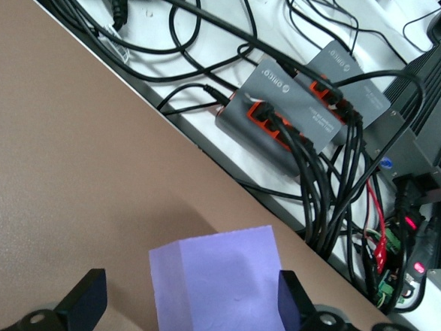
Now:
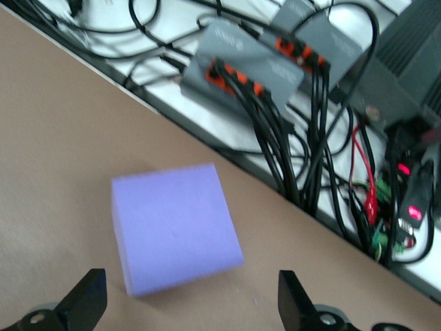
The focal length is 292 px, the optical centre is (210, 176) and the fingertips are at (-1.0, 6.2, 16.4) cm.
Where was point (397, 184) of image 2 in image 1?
[406, 238]
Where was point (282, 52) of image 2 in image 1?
[316, 95]
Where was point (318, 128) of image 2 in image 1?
[346, 180]
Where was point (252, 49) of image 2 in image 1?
[297, 94]
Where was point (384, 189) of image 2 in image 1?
[391, 239]
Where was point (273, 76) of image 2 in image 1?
[313, 124]
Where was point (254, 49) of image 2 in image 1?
[299, 94]
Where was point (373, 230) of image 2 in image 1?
[379, 279]
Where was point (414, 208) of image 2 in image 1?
[419, 263]
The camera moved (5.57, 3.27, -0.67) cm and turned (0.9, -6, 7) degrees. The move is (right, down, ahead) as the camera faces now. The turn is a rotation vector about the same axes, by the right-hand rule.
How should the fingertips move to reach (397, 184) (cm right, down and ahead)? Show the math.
Same point in image 1: (406, 238)
Lens distortion: small
With the camera's turn undone = (406, 238) rotated by (-0.9, 6, -7) degrees = (462, 220)
Disparity in x = 462 - 397 = 65 px
Pixels from centre = 462 - 210 = 252 px
Depth = (focal length * move right - pixels from centre * move ahead) / disparity = (292 * 5.57 - 252 * (-0.67)) / 65 = (1626.44 - (-168.84)) / 65 = 1795.28 / 65 = 27.6 cm
Right of the camera: about 17.8 cm
Down from the camera: about 0.8 cm
Offset = (right, down, depth) - fingertips = (17.8, 0.8, 27.6) - (-1.0, 6.2, 16.4) = (18.8, -5.4, 11.2) cm
Would closing now pinch that exact spot? no
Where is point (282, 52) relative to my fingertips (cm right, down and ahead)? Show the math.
Same point in image 1: (316, 95)
Lens distortion: small
With the camera's turn undone = (316, 95) rotated by (-0.9, 6, -7) degrees = (340, 82)
Disparity in x = 340 - 282 = 58 px
Pixels from centre = 340 - 210 = 130 px
Depth = (focal length * move right - pixels from centre * move ahead) / disparity = (292 * 5.57 - 130 * (-0.67)) / 58 = (1626.44 - (-87.1)) / 58 = 1713.54 / 58 = 29.5 cm
Right of the camera = (x - centre x) * depth / focal length = (282 - 210) * 29.5 / 292 = 7.3 cm
Down from the camera = (y - centre y) * depth / focal length = (52 - 176) * 29.5 / 292 = -12.5 cm
Offset = (right, down, depth) - fingertips = (7.3, -12.5, 29.5) - (-1.0, 6.2, 16.4) = (8.3, -18.7, 13.1) cm
Would closing now pinch that exact spot? no
